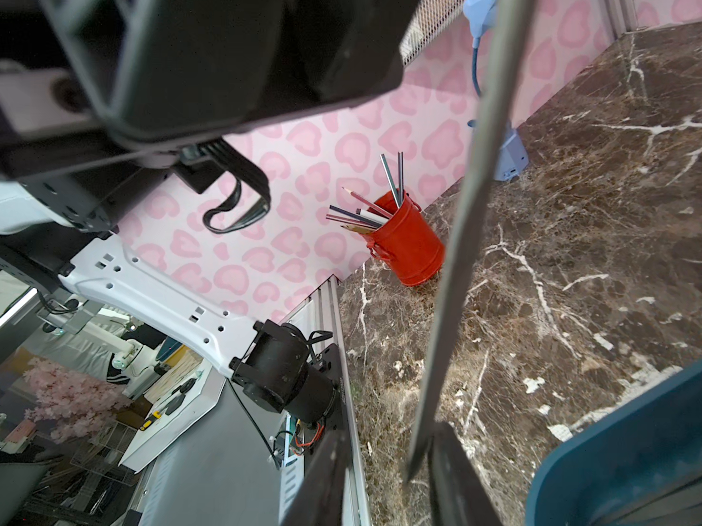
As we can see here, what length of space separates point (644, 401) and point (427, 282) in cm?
32.7

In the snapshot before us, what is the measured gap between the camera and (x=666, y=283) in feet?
0.844

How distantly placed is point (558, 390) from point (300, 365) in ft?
0.931

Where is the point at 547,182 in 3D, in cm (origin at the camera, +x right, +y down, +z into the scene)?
(28.6, -10.8, 44.2)

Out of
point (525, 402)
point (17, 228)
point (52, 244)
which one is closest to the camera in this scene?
point (525, 402)

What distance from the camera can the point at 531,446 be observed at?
0.255 meters

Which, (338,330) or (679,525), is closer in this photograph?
(679,525)

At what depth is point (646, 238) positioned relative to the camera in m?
0.294

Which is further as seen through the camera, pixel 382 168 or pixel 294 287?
pixel 294 287

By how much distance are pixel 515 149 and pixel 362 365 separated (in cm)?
39.4

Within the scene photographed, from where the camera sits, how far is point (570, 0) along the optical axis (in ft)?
1.826

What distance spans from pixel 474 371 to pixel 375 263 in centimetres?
33.7

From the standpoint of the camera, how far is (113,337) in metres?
1.159

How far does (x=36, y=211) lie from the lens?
0.288 metres

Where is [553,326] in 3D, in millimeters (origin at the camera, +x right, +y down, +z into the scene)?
(205, 60, 305)

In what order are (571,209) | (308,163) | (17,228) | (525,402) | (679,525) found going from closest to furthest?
(679,525)
(525,402)
(17,228)
(571,209)
(308,163)

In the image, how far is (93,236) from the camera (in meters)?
0.348

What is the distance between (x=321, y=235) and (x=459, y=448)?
64.1 centimetres

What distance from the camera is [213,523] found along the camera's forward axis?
0.475 meters

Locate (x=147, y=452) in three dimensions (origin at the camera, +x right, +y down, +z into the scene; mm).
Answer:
(-439, 387, 730)

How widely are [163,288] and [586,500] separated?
0.410m

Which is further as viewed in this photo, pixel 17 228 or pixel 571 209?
pixel 571 209

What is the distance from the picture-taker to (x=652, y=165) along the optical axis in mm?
339
